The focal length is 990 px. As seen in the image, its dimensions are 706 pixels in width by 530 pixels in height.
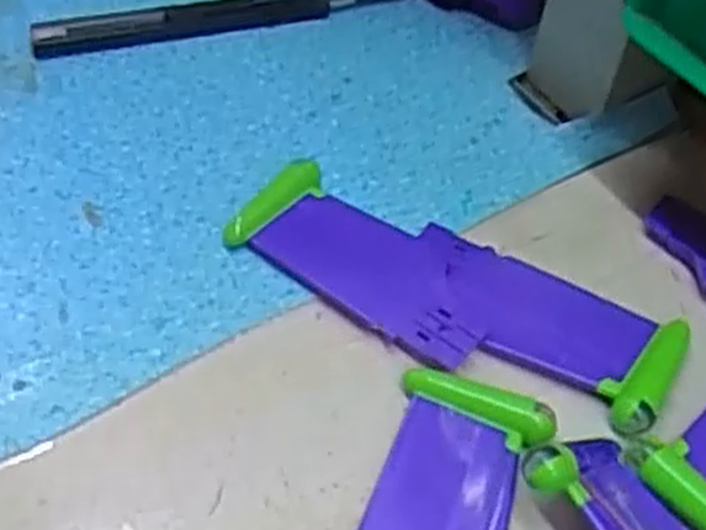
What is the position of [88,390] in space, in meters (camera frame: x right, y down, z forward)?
(-0.079, 0.037, 0.290)

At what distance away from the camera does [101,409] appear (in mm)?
287

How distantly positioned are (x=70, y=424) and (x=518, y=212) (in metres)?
0.167

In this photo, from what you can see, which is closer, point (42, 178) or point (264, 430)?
point (264, 430)

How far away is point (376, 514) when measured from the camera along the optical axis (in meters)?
0.273

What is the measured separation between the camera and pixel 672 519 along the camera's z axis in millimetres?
275

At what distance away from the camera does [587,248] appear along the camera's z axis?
0.343 meters

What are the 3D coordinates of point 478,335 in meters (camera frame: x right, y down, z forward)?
(0.038, 0.022, 0.307)

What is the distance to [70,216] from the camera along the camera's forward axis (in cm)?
33.2

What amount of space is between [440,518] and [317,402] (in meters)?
0.050

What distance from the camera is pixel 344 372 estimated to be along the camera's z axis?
30.2cm

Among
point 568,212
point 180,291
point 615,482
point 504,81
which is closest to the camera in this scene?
point 615,482

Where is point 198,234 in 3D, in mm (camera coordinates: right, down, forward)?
(-52, -10, 332)

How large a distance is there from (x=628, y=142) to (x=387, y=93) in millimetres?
93

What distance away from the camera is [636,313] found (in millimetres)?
320

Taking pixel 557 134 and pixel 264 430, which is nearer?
pixel 264 430

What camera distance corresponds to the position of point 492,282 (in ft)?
1.064

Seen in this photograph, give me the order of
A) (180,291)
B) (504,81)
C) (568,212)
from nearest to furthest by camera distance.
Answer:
1. (180,291)
2. (568,212)
3. (504,81)

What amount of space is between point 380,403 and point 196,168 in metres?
0.116

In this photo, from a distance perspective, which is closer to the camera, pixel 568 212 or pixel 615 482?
pixel 615 482

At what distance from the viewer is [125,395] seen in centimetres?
29.1

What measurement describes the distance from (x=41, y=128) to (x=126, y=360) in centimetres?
11.0

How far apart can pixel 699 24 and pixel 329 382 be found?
0.513ft
